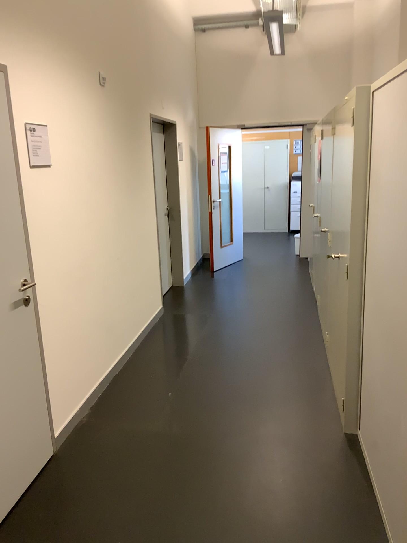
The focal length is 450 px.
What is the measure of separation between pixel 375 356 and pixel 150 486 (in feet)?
4.16

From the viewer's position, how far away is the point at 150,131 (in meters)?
4.43

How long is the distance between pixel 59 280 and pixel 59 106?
1001mm

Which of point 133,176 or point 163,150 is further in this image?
point 163,150

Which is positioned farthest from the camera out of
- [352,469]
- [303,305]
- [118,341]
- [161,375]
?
[303,305]

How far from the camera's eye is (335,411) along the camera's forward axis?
2.81 meters

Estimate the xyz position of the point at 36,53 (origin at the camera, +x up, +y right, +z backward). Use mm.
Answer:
(1104, -866, -2344)

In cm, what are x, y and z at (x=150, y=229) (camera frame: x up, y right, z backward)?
(36, -51, -441)

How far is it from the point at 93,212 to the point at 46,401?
1284 mm

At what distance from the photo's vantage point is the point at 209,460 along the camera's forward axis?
7.93 feet

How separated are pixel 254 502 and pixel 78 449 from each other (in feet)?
3.44

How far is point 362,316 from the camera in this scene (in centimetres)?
222

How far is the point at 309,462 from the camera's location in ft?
7.79

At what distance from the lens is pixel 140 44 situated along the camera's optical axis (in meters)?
4.09

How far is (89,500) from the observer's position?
2168 mm

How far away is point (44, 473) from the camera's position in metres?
2.39

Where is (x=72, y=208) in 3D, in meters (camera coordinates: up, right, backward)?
(0.35, -0.80, -2.76)

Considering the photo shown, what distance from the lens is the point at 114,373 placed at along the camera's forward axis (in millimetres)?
3467

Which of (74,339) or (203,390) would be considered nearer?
(74,339)

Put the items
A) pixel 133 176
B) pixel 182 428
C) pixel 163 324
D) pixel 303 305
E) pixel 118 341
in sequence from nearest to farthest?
pixel 182 428, pixel 118 341, pixel 133 176, pixel 163 324, pixel 303 305

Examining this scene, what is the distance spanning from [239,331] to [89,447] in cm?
199

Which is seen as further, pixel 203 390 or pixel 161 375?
pixel 161 375

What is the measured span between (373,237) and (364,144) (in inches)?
17.4
